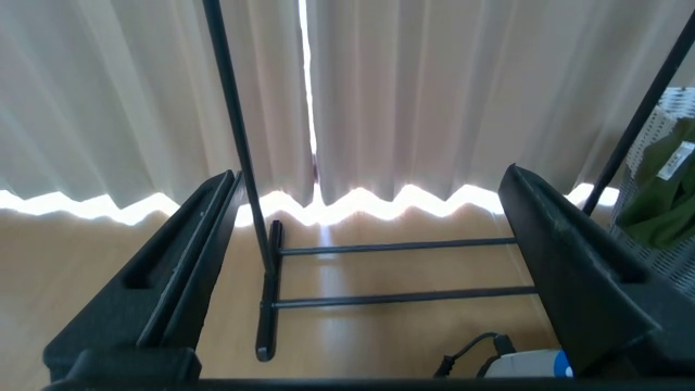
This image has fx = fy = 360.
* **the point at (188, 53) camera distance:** 816 millimeters
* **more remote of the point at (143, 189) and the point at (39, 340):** the point at (143, 189)
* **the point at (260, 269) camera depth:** 930 millimeters
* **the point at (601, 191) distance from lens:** 753 millimeters
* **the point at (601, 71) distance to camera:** 851 millimeters
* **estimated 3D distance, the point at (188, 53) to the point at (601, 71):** 981 millimeters
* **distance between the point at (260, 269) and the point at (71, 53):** 679 millimeters
